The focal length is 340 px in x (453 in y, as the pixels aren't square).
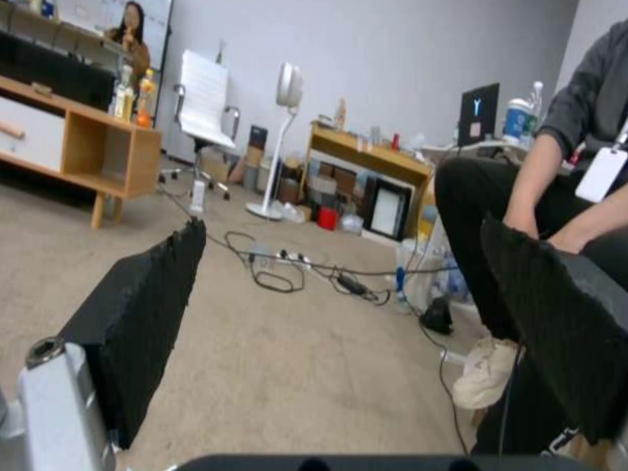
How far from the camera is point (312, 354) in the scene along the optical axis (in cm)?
121.0

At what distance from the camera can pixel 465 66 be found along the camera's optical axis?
4613mm

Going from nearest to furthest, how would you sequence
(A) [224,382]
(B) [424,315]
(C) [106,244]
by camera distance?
(A) [224,382] < (C) [106,244] < (B) [424,315]

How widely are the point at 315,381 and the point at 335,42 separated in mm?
4135

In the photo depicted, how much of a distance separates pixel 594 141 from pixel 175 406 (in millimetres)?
1175

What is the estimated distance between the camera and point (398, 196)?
3.822 meters

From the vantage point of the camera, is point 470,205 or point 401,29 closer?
point 470,205

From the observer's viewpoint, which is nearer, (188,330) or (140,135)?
(188,330)

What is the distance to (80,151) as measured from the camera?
1.629 m

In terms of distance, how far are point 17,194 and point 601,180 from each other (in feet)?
7.555

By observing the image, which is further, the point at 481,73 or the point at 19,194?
the point at 481,73

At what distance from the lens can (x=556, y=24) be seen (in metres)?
4.558

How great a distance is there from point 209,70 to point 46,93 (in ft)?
6.228

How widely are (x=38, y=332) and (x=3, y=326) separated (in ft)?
0.253

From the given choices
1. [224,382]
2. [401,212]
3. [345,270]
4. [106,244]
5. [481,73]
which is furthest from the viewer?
[481,73]

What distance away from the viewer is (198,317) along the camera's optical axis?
1.188 m

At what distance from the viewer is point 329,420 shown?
0.931 metres

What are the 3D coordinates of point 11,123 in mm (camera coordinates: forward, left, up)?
(1509, 1329, 369)

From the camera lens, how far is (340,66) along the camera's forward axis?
4566mm

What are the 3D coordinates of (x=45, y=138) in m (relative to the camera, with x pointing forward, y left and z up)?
(1.519, 1.189, 0.323)

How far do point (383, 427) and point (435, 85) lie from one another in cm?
441.4

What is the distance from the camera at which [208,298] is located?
52.82 inches

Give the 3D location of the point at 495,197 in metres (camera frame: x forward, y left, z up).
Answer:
(0.945, -0.508, 0.080)
